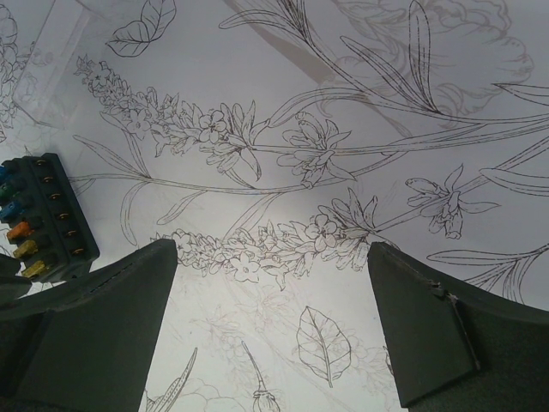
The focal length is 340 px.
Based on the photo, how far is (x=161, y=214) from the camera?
241mm

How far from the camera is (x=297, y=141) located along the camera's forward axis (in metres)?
0.207

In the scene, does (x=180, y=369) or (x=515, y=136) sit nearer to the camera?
(x=515, y=136)

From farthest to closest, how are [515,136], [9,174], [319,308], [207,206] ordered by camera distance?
[9,174] > [207,206] > [319,308] > [515,136]

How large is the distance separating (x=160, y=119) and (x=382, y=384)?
22.4 cm

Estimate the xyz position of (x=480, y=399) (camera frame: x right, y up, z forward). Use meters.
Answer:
(0.044, -0.042, 0.072)

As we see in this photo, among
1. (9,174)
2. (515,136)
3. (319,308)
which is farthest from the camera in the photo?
(9,174)

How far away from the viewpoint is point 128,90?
24.7cm

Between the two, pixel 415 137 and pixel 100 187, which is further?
pixel 100 187

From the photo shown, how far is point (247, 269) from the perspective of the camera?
221 millimetres

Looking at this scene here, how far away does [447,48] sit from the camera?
7.02 inches

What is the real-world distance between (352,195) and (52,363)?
162 millimetres

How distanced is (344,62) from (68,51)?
221mm

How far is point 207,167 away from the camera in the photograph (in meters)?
0.228

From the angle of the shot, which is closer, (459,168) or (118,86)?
(459,168)

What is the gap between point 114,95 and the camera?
0.825 feet

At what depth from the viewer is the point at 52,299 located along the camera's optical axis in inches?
3.09

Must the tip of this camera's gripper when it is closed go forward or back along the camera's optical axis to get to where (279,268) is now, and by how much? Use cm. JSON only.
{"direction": "forward", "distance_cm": 6.5}

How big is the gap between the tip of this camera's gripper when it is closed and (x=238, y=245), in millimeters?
76

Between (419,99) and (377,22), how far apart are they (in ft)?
0.166

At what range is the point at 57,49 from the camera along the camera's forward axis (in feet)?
0.881

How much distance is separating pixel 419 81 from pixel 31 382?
0.201 meters

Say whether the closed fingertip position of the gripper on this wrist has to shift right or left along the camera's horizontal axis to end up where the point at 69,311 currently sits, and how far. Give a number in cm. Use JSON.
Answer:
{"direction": "left", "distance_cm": 4.0}

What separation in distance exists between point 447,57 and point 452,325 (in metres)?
0.154

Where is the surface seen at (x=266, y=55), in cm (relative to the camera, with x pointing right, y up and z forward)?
(-0.7, 9.6, 21.1)

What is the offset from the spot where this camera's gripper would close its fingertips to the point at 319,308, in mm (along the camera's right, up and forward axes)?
(32, -44, 57)

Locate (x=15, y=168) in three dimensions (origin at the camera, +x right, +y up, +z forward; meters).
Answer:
(-0.196, 0.029, 0.248)
